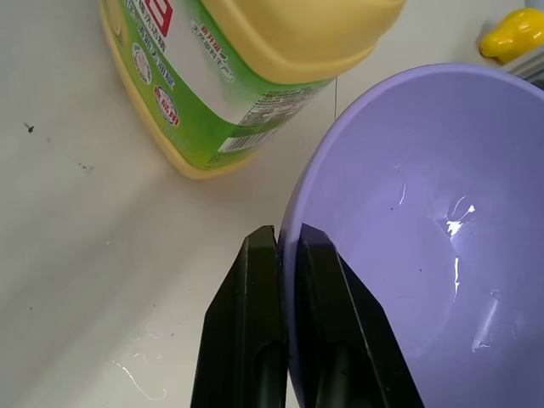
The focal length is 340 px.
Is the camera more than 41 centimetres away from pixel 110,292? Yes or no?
no
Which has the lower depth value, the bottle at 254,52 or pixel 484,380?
bottle at 254,52
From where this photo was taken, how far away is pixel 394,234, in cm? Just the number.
13.4
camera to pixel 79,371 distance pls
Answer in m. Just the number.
0.194
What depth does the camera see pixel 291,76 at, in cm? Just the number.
11.7
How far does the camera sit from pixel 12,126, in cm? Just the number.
20.5
